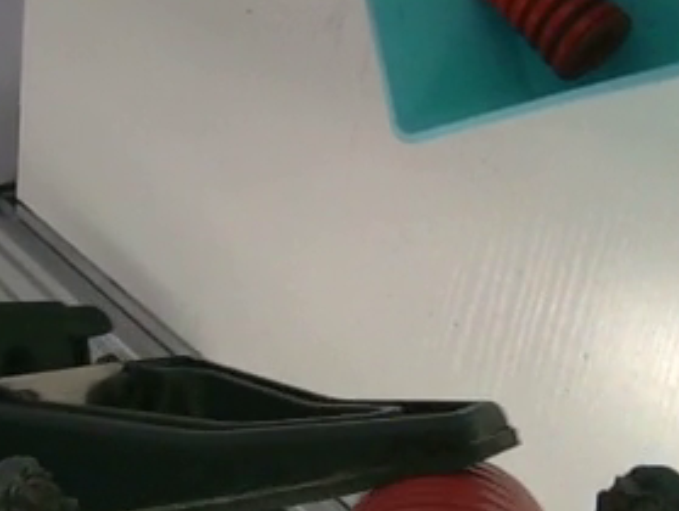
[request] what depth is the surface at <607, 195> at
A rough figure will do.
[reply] I'd say 34 cm.
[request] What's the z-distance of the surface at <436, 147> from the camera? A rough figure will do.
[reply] The surface at <436, 147> sits about 39 cm away.
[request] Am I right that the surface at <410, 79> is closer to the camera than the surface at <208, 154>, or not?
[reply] yep
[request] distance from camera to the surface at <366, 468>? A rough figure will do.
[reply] Somewhere near 12 cm.
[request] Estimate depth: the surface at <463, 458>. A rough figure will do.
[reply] It's 12 cm away.
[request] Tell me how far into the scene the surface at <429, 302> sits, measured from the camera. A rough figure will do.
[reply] It's 40 cm away.
